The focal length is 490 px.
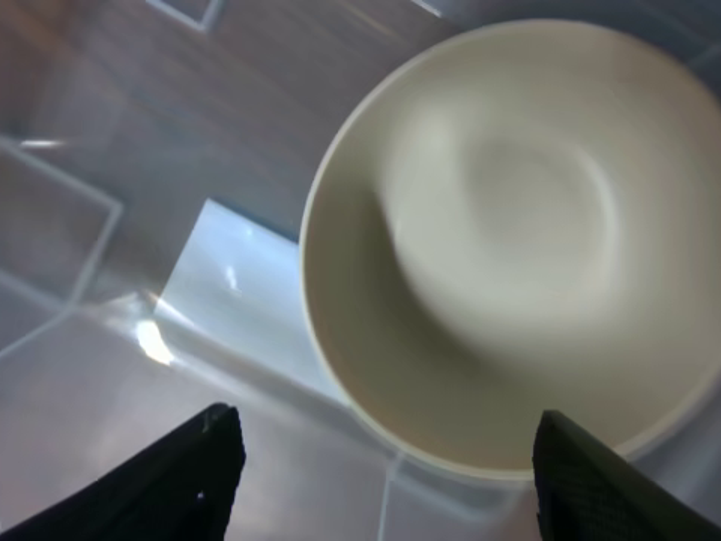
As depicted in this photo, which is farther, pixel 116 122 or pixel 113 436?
pixel 113 436

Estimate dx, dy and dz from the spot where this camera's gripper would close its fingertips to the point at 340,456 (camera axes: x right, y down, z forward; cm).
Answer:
(-1.6, 7.8, 20.0)

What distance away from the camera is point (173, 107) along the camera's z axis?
266mm

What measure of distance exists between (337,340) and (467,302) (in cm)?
8.4

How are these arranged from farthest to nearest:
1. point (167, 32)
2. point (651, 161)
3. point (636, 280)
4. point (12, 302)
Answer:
point (12, 302) → point (167, 32) → point (636, 280) → point (651, 161)

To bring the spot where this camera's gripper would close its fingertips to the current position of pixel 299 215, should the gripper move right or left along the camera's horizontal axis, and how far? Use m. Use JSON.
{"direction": "left", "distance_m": 0.037}

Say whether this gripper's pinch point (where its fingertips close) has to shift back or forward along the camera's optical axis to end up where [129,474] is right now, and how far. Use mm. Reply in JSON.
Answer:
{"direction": "back", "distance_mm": 23}

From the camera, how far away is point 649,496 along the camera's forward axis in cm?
6.0

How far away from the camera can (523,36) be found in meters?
0.184

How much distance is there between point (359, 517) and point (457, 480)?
0.065 meters

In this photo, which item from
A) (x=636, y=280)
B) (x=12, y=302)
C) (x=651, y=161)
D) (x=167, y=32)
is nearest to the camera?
(x=651, y=161)

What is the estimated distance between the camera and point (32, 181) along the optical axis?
274mm

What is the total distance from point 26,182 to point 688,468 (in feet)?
1.392

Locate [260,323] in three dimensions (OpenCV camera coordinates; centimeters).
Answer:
(-5.7, 3.0, 28.2)

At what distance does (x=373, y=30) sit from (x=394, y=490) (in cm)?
26.5

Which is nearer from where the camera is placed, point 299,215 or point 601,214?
point 601,214

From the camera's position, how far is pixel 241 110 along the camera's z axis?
10.42 inches

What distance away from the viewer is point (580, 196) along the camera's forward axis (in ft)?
0.744

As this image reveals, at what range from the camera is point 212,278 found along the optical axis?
0.279m

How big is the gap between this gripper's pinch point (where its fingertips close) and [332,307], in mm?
110

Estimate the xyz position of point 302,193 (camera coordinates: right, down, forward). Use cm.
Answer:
(-3.1, -4.3, 27.1)

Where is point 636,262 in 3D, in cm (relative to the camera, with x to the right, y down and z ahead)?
(12.8, -0.4, 21.9)

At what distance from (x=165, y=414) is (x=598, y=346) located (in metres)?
0.243

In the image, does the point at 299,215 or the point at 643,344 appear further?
the point at 299,215

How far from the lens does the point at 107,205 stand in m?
0.275

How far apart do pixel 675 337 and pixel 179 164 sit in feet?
0.846

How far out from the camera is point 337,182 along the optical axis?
8.00 inches
